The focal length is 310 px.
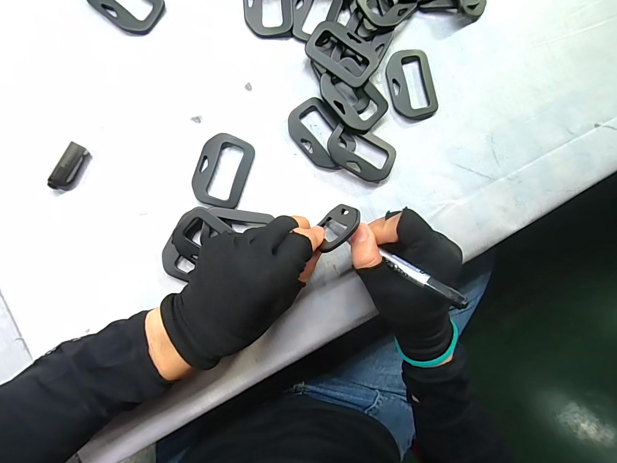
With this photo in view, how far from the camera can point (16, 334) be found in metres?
0.241

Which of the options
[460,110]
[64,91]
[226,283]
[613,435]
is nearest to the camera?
[226,283]

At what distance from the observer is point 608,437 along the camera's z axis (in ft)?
4.185

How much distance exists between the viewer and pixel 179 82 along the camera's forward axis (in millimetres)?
265

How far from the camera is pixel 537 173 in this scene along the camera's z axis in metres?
0.300

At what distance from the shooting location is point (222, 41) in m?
0.269

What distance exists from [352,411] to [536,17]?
0.477 metres

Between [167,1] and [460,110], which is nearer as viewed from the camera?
[167,1]

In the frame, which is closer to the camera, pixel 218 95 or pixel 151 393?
pixel 151 393

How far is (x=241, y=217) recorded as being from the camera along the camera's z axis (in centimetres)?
26.4

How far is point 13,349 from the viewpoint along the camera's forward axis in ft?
0.787

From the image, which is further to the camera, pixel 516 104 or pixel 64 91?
pixel 516 104

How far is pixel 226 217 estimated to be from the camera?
0.260 metres

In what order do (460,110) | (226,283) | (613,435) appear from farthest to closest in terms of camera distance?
(613,435), (460,110), (226,283)

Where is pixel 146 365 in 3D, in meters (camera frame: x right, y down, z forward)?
(-0.104, 0.086, 0.199)

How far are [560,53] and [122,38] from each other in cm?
40.6

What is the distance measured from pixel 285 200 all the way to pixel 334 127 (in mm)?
76

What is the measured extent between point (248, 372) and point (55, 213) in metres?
0.204

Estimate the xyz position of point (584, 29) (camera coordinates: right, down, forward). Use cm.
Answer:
(27.6, -20.2, 31.1)

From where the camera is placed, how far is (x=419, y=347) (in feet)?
0.820

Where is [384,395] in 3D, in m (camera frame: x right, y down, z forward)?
(0.102, 0.222, 0.418)

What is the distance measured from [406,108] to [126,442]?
37.2cm

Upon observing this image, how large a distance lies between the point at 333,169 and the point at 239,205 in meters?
0.088
